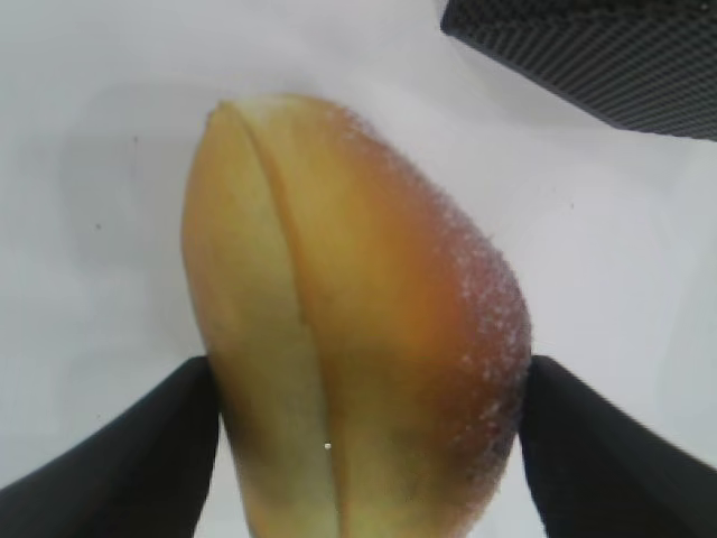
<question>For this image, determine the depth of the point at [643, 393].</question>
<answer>Approximately 20.6 cm</answer>
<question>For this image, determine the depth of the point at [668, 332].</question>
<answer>Approximately 20.2 cm</answer>
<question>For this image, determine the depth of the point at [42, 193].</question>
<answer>Approximately 11.3 cm</answer>
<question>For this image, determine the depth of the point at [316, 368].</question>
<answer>Approximately 8.6 cm</answer>
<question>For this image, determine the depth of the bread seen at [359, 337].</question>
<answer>Approximately 8.5 cm</answer>
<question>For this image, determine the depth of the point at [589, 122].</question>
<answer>Approximately 16.2 cm</answer>
